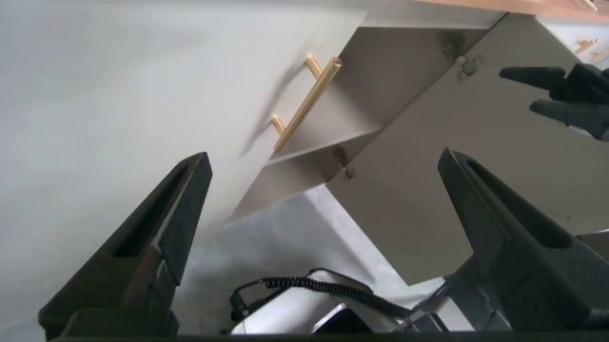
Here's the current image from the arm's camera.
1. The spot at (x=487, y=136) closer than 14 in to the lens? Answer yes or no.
No
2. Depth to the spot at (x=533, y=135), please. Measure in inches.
21.3 in
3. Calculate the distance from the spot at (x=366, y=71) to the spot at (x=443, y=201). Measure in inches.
13.5 in
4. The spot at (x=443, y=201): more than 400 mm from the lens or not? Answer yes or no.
Yes
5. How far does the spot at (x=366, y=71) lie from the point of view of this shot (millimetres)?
687 mm
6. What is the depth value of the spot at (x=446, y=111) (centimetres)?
61.4 cm
